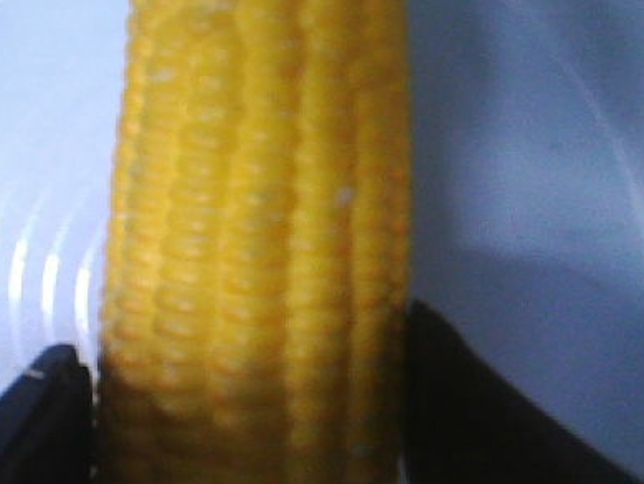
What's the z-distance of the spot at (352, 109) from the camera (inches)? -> Looks like 4 inches.
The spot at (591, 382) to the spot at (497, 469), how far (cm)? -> 7 centimeters or so.
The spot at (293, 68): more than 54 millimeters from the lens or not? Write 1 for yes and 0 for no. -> 1
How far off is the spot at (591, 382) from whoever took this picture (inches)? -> Around 6 inches.
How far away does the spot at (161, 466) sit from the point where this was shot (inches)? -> The spot at (161, 466) sits about 4 inches away.
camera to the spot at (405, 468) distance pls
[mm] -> 102 millimeters.
